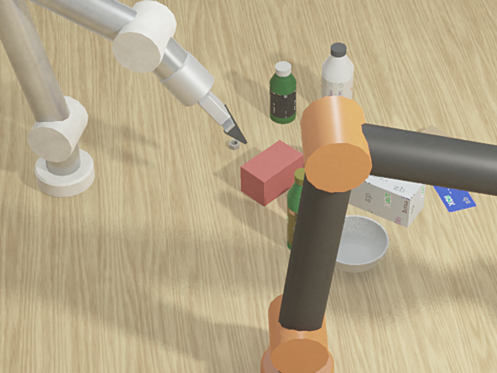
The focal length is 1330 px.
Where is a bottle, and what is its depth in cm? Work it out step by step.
Position in the image: (337, 73)
Opposite edges: (321, 69), (352, 71)
Size in pixels = sqrt((352 - 321)**2 + (71 - 69)**2) = 31 px
True size ~ 5.8 cm
Distance from the camera = focal length * true size / size in pixels = 1330 * 5.8 / 31 = 248.8 cm
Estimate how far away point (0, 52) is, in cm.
273.1
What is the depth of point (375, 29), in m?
2.769
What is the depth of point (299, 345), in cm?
197.4
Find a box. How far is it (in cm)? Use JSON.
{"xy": [270, 172], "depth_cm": 236.0}
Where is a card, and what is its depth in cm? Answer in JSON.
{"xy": [455, 199], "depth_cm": 239.1}
